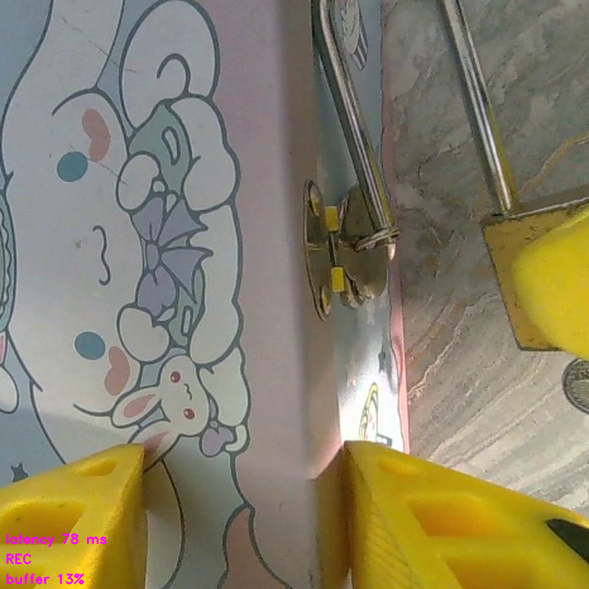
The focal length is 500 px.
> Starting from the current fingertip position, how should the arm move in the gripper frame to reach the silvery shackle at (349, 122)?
Right: 0.8 in, then up: 2.3 in, then forward: 1.2 in
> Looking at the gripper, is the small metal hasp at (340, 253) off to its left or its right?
Right
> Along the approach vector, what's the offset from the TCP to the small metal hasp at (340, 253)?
Roughly 0.8 in
